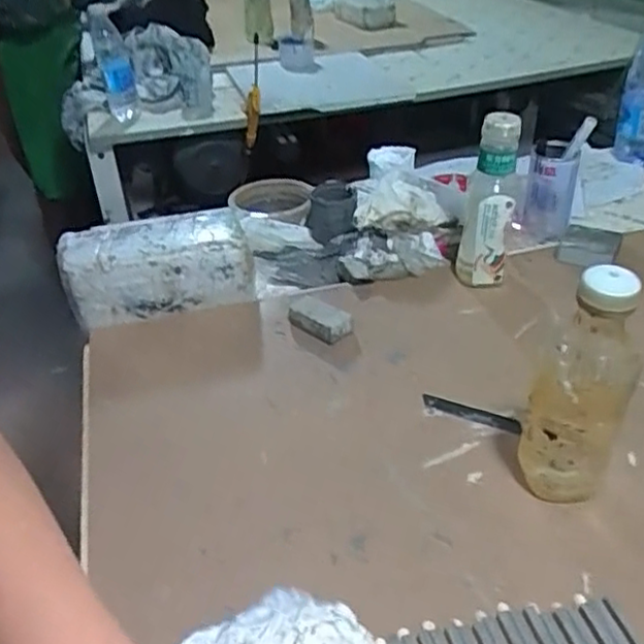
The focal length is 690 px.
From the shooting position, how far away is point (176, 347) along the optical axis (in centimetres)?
77.8

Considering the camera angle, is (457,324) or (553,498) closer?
(553,498)

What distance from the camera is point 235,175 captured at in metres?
1.499

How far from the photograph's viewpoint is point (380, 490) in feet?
1.979

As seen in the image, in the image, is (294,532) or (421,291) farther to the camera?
(421,291)

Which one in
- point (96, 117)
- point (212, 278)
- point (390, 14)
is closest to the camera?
point (212, 278)

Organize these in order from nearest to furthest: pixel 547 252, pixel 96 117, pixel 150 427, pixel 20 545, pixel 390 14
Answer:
pixel 20 545 → pixel 150 427 → pixel 547 252 → pixel 96 117 → pixel 390 14

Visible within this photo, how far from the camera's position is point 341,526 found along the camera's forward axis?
572 millimetres

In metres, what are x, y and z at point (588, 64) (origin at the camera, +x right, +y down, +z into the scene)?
(0.581, -0.561, 1.500)

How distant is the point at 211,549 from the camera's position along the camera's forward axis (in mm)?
566

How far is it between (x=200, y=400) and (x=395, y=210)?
15.14 inches

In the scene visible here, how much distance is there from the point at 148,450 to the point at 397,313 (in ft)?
1.116

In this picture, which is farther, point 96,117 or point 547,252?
point 96,117

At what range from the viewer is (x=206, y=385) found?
73.0cm

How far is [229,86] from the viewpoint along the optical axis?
158.5 centimetres

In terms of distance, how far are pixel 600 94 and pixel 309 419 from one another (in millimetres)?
1321

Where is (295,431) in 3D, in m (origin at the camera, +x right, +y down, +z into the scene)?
(-0.026, 0.107, 0.668)

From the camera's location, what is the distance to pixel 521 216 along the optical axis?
1024 mm

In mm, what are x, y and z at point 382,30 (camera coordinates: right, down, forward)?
(157, -757, 1786)

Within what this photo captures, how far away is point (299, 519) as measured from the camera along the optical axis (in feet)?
1.897

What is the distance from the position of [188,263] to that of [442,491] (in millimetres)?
395

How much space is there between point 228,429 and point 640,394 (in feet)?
1.361

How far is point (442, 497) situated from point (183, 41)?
1.351 metres
